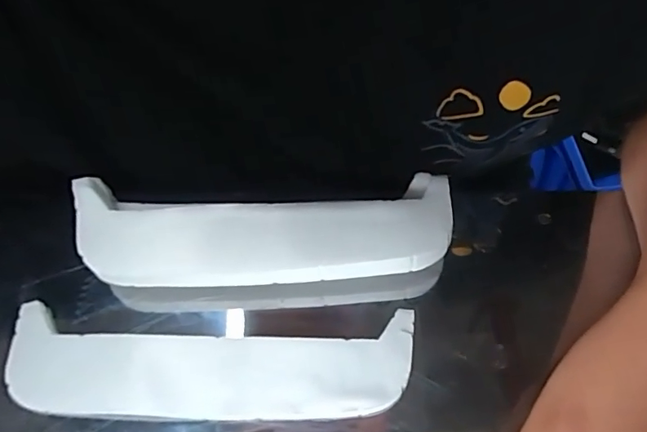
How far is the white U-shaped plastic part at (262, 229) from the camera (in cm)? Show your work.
Opposite edges: (75, 234), (452, 229)
Actual size ≈ 20.5 cm
Size in pixels = √((452 − 75)² + (234 − 229)²) = 377 px
Focal length ≈ 500 px
Depth = focal length × actual size / size in pixels = 500 × 20.5 / 377 = 27.2 cm
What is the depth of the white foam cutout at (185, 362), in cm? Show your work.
Opposite edges: (7, 357), (411, 370)
Actual size ≈ 20.1 cm
Size in pixels = √((411 − 7)² + (370 − 357)²) = 404 px
Depth = focal length × actual size / size in pixels = 500 × 20.1 / 404 = 24.9 cm
